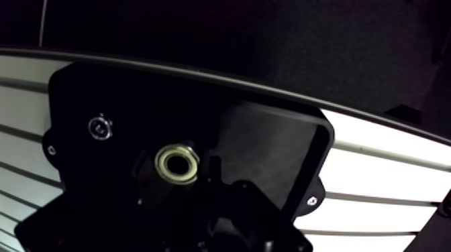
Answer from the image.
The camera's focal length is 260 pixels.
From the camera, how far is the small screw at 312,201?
The scene depth at the small screw at 312,201 is 19.7 cm.
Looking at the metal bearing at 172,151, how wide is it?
The true width of the metal bearing at 172,151 is 3.2 cm.
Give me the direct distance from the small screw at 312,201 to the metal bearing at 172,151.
As the crow flies, the small screw at 312,201 to the metal bearing at 172,151 is 11.9 cm.
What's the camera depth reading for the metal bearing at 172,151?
The metal bearing at 172,151 lies at roughly 17.3 cm from the camera.
